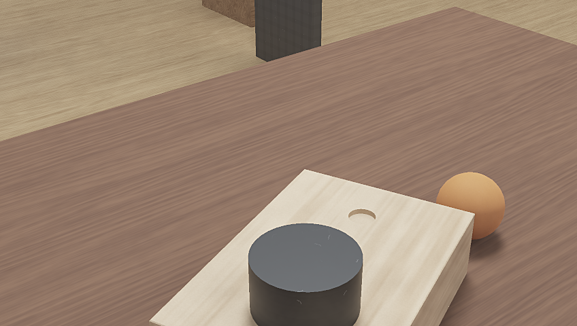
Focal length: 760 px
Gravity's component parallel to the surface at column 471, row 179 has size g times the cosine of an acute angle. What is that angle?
82°
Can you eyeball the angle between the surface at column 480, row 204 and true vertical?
36°
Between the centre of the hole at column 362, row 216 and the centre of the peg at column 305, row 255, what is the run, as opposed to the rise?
8 cm
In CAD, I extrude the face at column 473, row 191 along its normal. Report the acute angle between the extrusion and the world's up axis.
33°
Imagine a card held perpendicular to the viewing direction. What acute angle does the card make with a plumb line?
30°
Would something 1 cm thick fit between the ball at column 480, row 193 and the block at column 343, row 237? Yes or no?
yes
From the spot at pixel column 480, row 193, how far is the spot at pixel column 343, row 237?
14 cm
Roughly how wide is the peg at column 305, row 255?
5 cm
